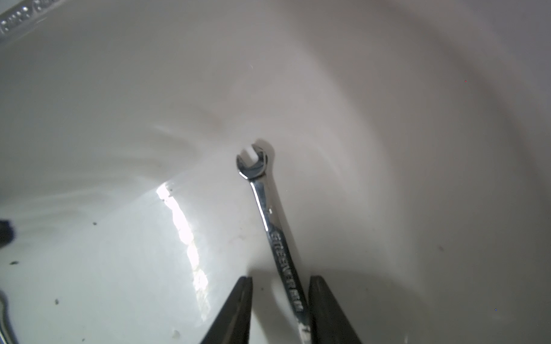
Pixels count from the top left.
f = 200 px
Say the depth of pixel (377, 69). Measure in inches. 3.5 inches.
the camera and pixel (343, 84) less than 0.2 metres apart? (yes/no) Yes.
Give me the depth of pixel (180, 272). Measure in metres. 0.096 metres.
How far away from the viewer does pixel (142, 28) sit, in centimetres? 9.0 centimetres.
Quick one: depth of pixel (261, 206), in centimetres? 9.2 centimetres.
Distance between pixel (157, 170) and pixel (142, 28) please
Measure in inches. 2.3 inches.
